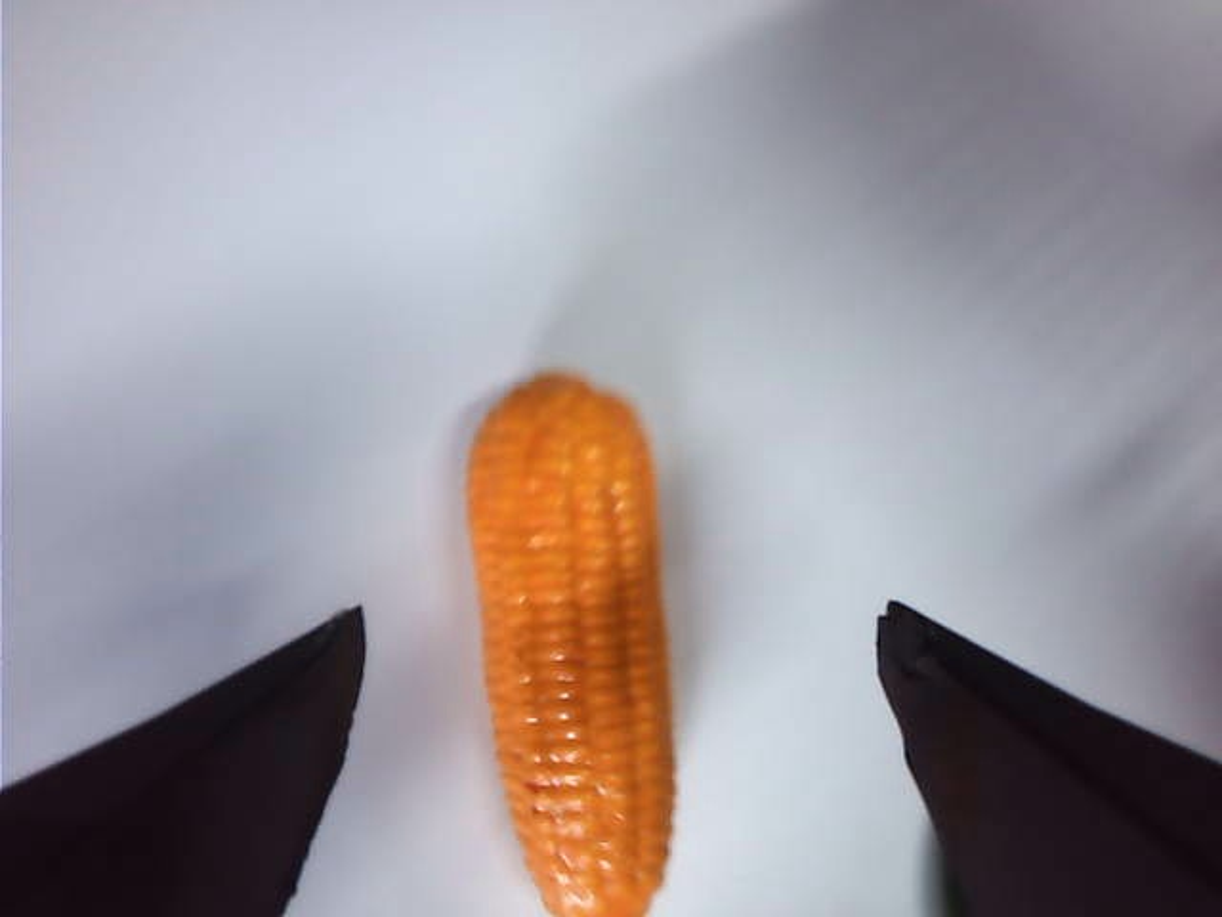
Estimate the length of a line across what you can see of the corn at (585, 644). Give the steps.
True size ≈ 4.3 cm
Endpoints: (483, 652), (664, 638)
Apparent size = sqrt((664 - 483)^2 + (652 - 638)^2) = 182 px
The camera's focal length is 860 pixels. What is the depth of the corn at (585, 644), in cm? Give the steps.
Distance from the camera = focal length * true size / apparent size = 860 * 4.3 / 182 = 20.3 cm
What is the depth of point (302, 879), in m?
0.084
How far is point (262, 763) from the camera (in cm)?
8.6
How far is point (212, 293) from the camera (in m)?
0.259
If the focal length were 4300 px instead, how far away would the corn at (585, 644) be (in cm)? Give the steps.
Distance from the camera = focal length * true size / apparent size = 4300 * 4.3 / 182 = 101.6 cm
